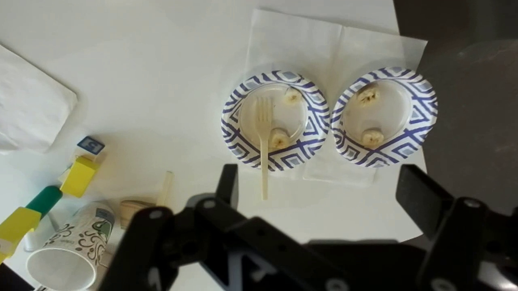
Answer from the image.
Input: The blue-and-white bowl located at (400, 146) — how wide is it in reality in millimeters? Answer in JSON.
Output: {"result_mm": 149}
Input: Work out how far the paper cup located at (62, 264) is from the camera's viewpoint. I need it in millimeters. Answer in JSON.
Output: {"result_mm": 417}
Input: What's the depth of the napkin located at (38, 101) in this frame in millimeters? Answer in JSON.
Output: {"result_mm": 408}
